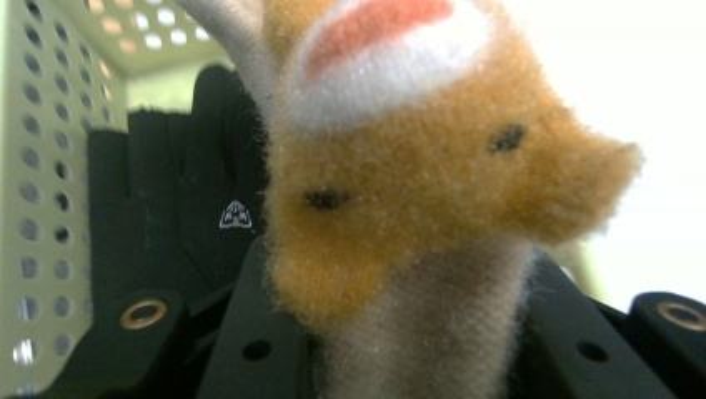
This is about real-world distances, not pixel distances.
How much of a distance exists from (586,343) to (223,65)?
215 millimetres

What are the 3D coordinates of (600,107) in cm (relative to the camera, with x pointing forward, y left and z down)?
(23.7, -16.3, -6.1)

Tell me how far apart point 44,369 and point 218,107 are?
13.5 cm

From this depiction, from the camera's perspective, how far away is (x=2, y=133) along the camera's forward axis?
0.140 m

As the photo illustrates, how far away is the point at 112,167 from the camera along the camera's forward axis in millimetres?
178

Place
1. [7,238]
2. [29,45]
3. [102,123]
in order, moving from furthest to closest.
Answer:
1. [102,123]
2. [29,45]
3. [7,238]

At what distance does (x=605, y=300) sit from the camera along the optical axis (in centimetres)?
20.5

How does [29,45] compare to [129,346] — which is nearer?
[129,346]

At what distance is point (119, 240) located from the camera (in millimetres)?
166

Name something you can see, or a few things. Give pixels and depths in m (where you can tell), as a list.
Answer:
- black glove [167, 216]: 0.169 m
- plush toy [433, 167]

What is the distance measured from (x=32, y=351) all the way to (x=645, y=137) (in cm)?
33.8

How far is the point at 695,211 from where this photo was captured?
221mm

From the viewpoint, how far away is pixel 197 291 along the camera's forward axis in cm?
16.0

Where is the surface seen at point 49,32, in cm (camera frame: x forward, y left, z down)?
(17.5, 14.9, -8.2)

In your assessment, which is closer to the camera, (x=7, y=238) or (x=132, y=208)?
(x=7, y=238)

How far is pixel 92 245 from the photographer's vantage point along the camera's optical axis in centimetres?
16.7

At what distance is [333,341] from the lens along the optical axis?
6.5cm

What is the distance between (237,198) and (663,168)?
260 mm
